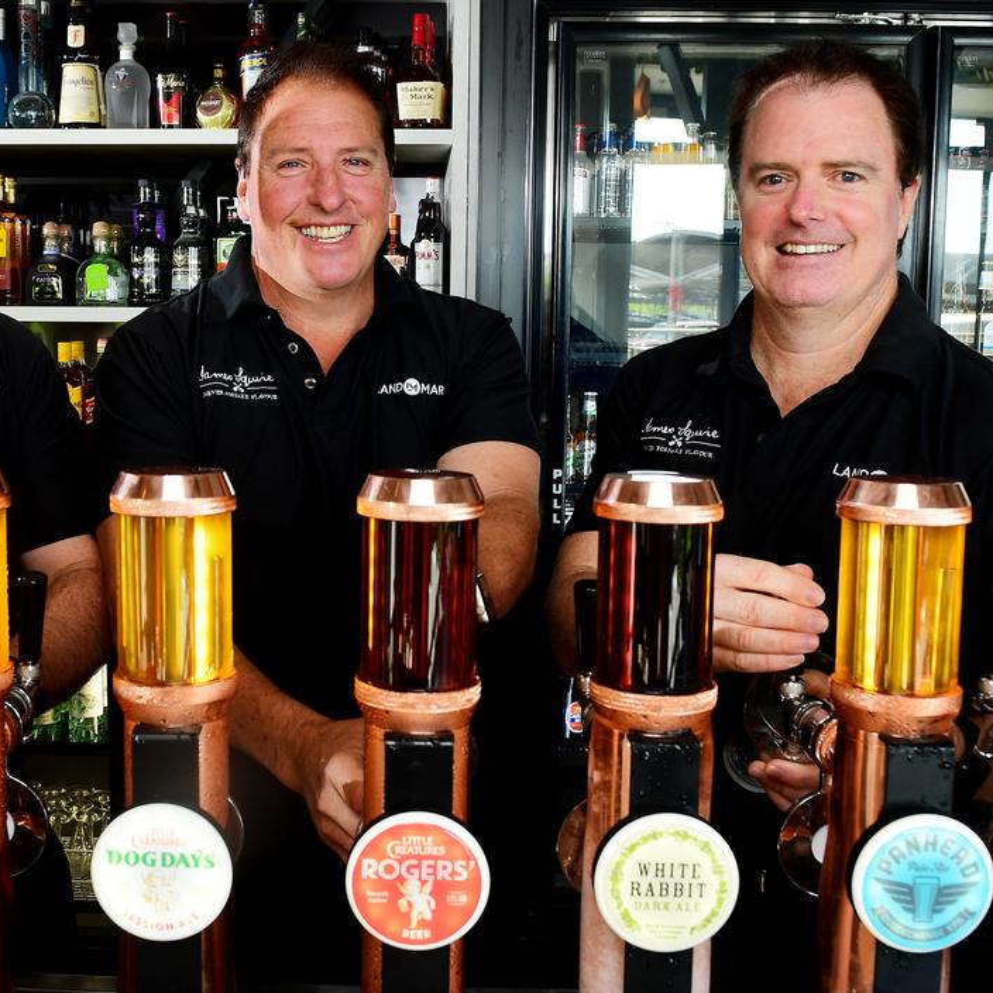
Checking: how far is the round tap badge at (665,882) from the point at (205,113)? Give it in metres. 2.449
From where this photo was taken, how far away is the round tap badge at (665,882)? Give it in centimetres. 89.9
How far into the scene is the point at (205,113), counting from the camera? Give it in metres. 3.136
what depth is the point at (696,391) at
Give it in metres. 1.982
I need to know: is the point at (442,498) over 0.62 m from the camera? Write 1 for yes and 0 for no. 1
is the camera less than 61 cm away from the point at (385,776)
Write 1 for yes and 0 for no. 0
